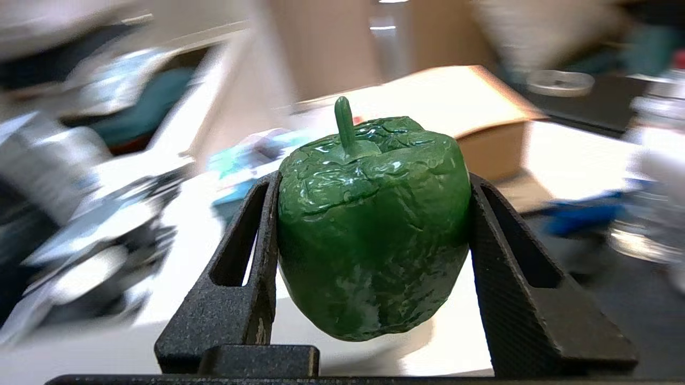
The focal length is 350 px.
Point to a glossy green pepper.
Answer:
(368,224)

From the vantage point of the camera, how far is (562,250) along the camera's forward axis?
557 millimetres

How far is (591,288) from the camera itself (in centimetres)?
50.7
